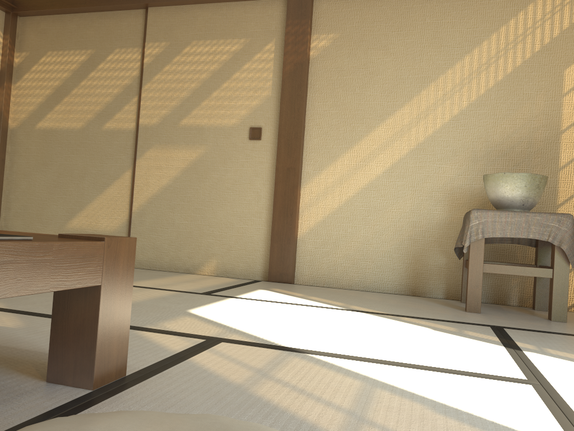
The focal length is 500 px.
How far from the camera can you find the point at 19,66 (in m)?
4.65

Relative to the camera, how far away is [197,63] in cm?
411

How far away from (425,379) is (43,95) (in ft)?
14.4

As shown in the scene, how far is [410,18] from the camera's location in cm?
365

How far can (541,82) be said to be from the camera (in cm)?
339

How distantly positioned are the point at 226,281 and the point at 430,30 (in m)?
2.34

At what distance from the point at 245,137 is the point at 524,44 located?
2.12m

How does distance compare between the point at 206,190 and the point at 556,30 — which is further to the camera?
the point at 206,190

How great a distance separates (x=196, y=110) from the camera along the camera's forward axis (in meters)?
4.09

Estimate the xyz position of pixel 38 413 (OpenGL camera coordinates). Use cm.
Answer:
(-49, -39, -98)

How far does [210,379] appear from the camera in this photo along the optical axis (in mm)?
1272

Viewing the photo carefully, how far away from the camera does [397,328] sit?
217 cm

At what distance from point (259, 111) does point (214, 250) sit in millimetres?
1165

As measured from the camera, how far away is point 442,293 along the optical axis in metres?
3.50

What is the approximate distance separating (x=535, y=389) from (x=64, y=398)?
122 centimetres

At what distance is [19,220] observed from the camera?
456cm

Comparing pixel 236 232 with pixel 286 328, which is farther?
pixel 236 232

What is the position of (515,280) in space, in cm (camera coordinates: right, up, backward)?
(155, -44, -337)

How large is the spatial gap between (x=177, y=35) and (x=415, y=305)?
2912 mm

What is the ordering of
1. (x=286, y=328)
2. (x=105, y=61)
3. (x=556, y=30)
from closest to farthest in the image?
1. (x=286, y=328)
2. (x=556, y=30)
3. (x=105, y=61)

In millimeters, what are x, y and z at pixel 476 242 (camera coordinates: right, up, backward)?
(1081, -155, -2840)

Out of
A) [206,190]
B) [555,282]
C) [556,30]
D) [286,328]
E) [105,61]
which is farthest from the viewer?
[105,61]

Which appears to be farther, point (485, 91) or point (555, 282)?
point (485, 91)
